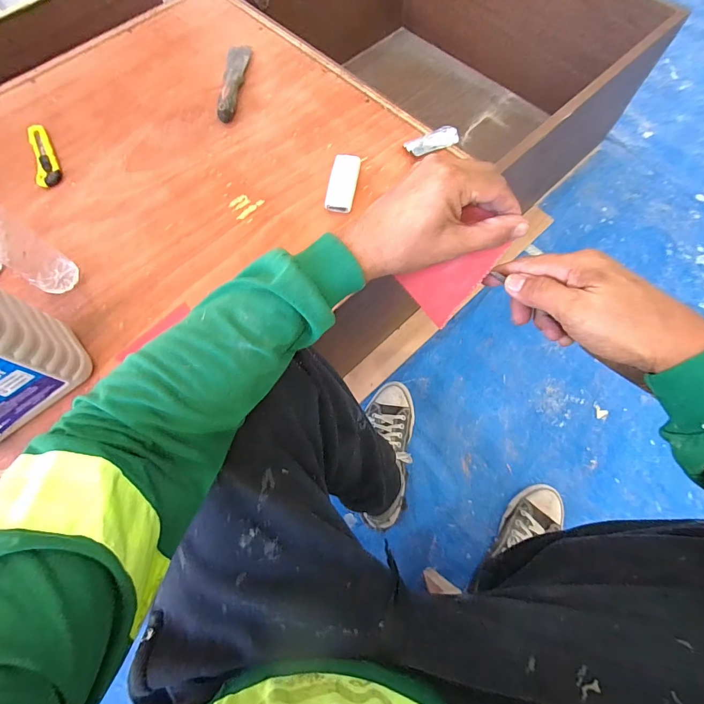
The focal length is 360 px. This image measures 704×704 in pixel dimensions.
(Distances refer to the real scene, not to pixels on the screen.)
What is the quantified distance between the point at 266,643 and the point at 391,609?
123mm

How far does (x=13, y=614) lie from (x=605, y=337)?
372 millimetres

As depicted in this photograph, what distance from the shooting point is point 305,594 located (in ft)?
1.151

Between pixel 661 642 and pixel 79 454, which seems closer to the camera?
pixel 79 454

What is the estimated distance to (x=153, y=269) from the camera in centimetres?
53.2

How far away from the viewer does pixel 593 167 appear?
1001 mm

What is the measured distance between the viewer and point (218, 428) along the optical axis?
0.291m

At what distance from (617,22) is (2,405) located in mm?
1322

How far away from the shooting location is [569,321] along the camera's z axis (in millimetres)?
268

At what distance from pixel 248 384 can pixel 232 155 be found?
1.595 ft

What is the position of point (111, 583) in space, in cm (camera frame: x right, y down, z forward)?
(-13.8, 13.3, 21.0)

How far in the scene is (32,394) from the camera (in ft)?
1.387

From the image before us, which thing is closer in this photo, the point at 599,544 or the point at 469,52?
the point at 599,544

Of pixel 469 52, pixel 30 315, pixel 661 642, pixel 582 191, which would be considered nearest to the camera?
pixel 661 642

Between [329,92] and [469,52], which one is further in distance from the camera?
[469,52]

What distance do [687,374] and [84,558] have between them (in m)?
0.389

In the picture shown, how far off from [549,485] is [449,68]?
1.191 metres

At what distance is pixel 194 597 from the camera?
1.175 ft

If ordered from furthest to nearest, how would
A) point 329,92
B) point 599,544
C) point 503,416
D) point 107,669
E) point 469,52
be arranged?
point 469,52 → point 503,416 → point 329,92 → point 599,544 → point 107,669

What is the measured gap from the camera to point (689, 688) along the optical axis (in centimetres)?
25.8

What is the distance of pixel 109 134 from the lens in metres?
0.625

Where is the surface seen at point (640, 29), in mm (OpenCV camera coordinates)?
(621, -694, 784)

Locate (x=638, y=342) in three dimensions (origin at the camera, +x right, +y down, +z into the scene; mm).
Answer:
(196, -7, 249)
